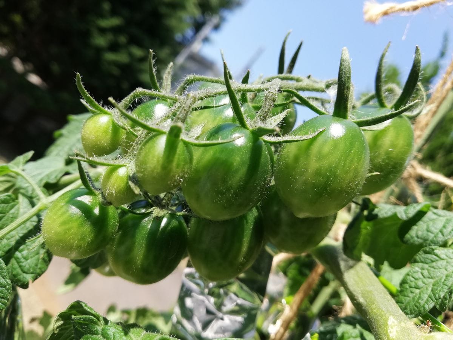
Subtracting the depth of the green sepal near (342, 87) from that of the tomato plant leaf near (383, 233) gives 4 cm.
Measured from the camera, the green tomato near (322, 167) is 13 cm away.
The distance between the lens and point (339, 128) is 13 cm.
